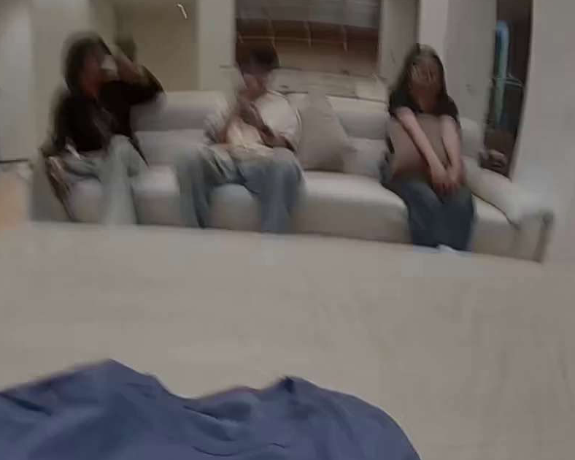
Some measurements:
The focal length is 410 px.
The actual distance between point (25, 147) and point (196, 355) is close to 15.5 feet.
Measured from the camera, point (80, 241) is 2.9 feet away.
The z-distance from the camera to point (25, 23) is 12.0 feet.
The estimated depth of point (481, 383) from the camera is 1.7 feet.
